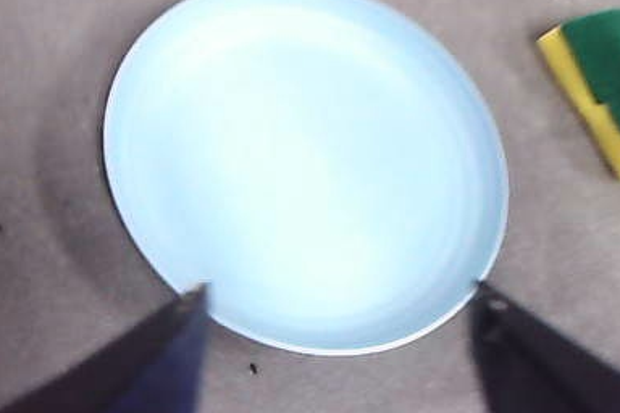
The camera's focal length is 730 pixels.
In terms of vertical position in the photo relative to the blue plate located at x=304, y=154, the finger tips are further down.
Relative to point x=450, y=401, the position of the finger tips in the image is higher.
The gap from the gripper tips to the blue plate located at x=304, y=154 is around 246mm.
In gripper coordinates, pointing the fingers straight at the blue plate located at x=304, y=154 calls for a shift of 18mm to the left and 58mm down.
